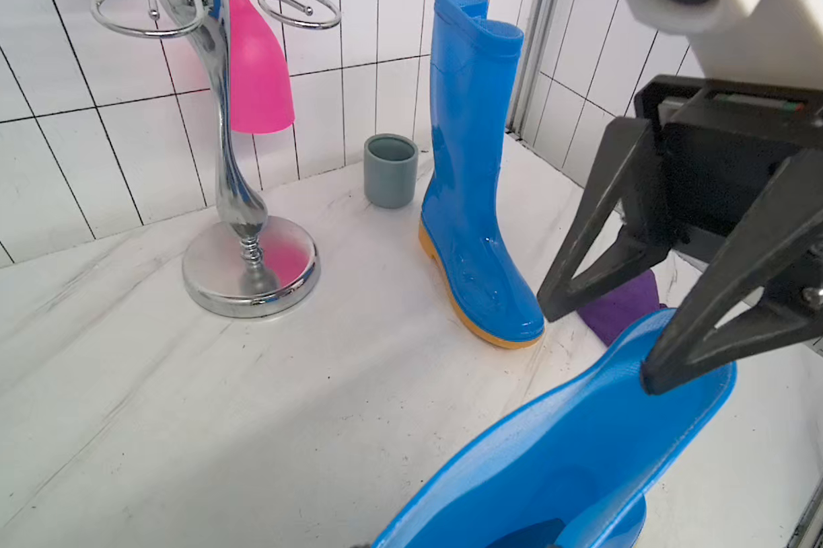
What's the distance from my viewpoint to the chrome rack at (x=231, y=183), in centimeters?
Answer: Its depth is about 42.8cm.
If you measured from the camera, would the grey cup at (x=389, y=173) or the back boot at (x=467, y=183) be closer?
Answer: It's the back boot.
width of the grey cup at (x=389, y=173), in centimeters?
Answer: About 7.1cm, judging by the image.
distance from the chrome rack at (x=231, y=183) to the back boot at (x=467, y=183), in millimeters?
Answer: It comes to 234mm.
